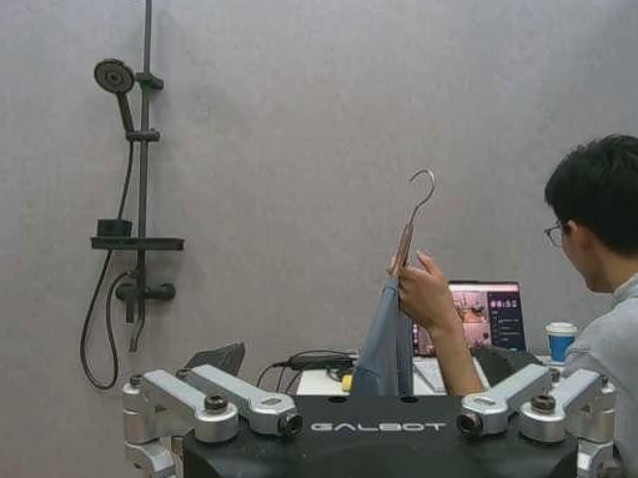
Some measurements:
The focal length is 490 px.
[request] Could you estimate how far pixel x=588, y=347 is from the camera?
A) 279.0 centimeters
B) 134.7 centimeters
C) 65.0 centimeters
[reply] C
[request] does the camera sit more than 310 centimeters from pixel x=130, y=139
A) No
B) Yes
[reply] A
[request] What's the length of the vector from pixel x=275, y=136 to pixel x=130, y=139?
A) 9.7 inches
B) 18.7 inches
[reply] B
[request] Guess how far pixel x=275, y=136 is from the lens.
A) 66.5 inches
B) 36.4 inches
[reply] A
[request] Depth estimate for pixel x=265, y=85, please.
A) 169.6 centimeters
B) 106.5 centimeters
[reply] A
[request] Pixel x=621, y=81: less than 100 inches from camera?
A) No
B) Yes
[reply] B
